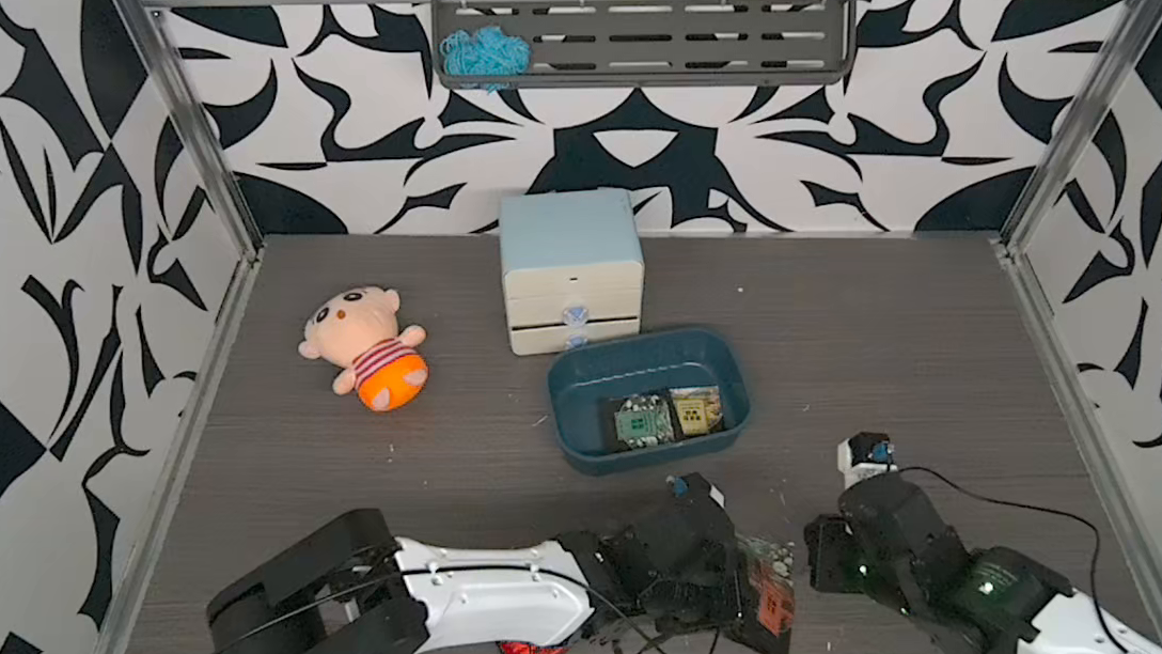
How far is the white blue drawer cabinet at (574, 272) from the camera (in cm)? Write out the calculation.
Actual span ≈ 20.5 cm
Opposite edges: (567, 193), (580, 350)
Span in the image = sqrt((580 - 567)^2 + (350 - 193)^2) = 158 px
Focal length ≈ 810 px
Depth = focal length * actual span / span in the image = 810 * 20.5 / 158 = 105.1 cm
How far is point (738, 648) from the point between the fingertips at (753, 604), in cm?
5.7
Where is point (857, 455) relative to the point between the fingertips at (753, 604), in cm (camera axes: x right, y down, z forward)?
8.3, -16.4, -7.1
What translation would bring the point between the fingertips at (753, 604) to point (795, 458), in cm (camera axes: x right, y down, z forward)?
8.5, -12.0, 16.8
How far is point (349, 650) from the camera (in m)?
0.450
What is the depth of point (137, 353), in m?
0.990
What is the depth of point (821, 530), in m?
0.738
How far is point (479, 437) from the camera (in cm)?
100.7
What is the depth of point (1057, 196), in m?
1.166
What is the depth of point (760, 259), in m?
1.232
